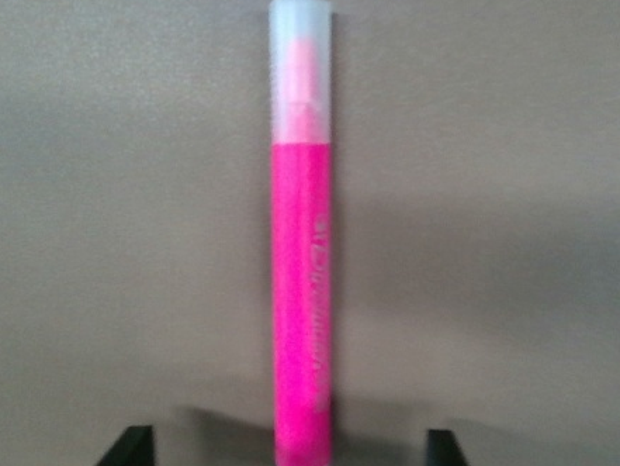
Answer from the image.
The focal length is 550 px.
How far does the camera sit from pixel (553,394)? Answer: Around 149 mm
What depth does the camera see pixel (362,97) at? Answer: Around 144 mm
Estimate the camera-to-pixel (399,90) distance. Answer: Around 143 mm
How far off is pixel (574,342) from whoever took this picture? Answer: Around 146 mm
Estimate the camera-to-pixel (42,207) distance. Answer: Around 162 mm
